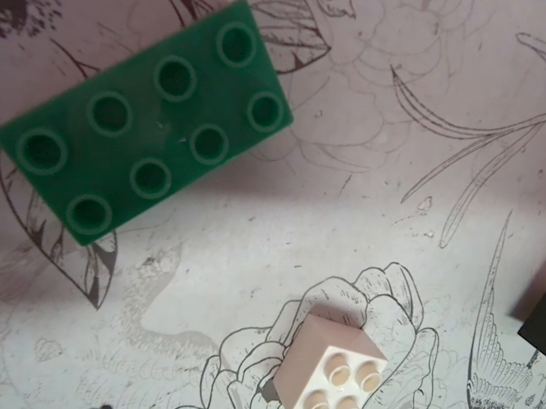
Q1. Which is closest to the camera between pixel (334, 67) and pixel (451, 352)?
A1. Pixel (334, 67).

Q2. How far is pixel (4, 203) from where the picture was taken?
A2. Roughly 0.109 metres.

Q3. Measured from the camera, is pixel (216, 369) farther than pixel (345, 0)?
A3. Yes.

Q4. hey which is further back, pixel (265, 231) or pixel (436, 266)
A4. Pixel (436, 266).

Q5. Between pixel (216, 369) and pixel (334, 67), how far is it?
A5. Roughly 0.111 metres.

Q6. Find the real distance, not the image one, between pixel (451, 352) and pixel (4, 203).
A6. Roughly 0.197 metres.

